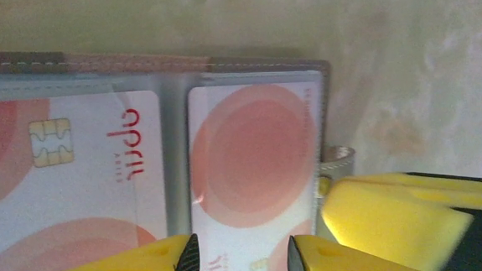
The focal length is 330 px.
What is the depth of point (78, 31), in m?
0.090
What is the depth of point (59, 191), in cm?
8.2
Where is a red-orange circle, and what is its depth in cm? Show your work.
Pixel: (251, 164)
Endpoints: (252, 85), (252, 226)
Span in the image = 226 - 85 = 141 px
Real span ≈ 5.3 cm
Depth = focal length × real span / span in the image = 330 × 5.3 / 141 = 12.4 cm
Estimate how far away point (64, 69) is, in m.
0.089
